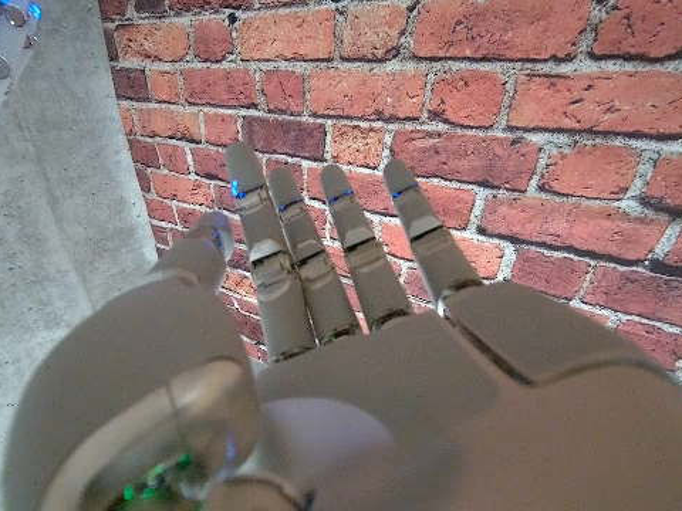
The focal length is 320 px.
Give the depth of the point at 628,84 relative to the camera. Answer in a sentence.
It's roughly 374 mm from the lens.
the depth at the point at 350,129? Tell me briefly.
504 mm or so.
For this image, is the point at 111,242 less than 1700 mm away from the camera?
yes
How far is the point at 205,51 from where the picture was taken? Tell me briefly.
Roughly 552 mm.
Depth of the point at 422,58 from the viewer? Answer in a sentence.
That's 432 mm.
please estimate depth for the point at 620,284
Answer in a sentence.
It's roughly 454 mm from the lens.
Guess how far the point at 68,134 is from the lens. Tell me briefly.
Roughly 658 mm.
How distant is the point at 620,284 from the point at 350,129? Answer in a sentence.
I'd say 413 mm.
